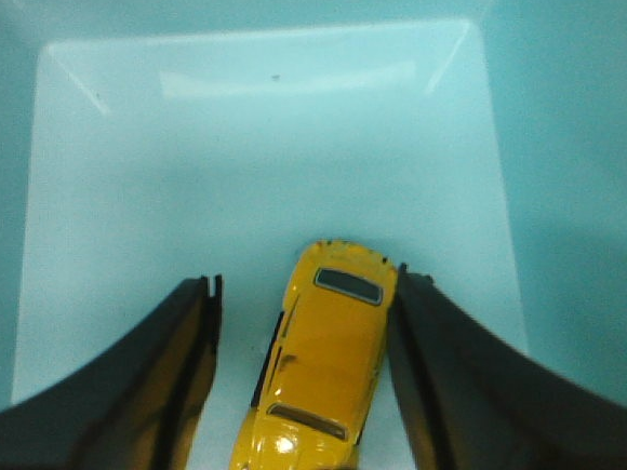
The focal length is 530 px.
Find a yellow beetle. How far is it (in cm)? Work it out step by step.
Pixel: (304, 421)
Endpoints: (268, 350), (377, 377)
Size in the image = √((377 - 268)² + (377 - 350)²) = 112 px
True size ≈ 4.1 cm
Depth = focal length × true size / size in the image = 530 × 4.1 / 112 = 19.4 cm
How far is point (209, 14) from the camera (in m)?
0.248
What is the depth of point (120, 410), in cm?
6.9
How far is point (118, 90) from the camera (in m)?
0.262
